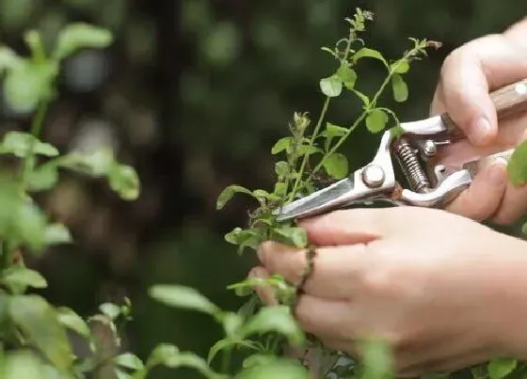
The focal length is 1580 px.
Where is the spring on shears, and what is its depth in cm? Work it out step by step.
Pixel: (411, 166)
Opposite edges: (399, 139), (423, 191)
Size in pixels = sqrt((423 - 399)^2 + (191 - 139)^2) = 57 px
Physical size ≈ 2.9 cm
Distance from the camera = focal length * physical size / size in pixels = 1580 * 2.9 / 57 = 80.4 cm
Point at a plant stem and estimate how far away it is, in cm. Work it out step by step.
Pixel: (319, 122)
Opposite edges: (291, 199), (353, 30)
Size in pixels = sqrt((353 - 291)^2 + (199 - 30)^2) = 180 px
Physical size ≈ 8.2 cm
Distance from the camera = focal length * physical size / size in pixels = 1580 * 8.2 / 180 = 72.0 cm
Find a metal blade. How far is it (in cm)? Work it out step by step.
Pixel: (318, 201)
Opposite edges: (277, 217), (353, 187)
Size in pixels = sqrt((353 - 277)^2 + (217 - 187)^2) = 82 px
Physical size ≈ 3.8 cm
Distance from the camera = focal length * physical size / size in pixels = 1580 * 3.8 / 82 = 73.2 cm
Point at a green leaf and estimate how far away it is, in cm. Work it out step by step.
Pixel: (41, 334)
Opposite edges: (17, 295), (71, 367)
Size in pixels = sqrt((71 - 17)^2 + (367 - 295)^2) = 90 px
Physical size ≈ 3.2 cm
Distance from the camera = focal length * physical size / size in pixels = 1580 * 3.2 / 90 = 56.2 cm
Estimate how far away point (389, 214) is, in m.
0.732
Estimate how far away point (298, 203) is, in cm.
72.4
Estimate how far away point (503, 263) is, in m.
0.714
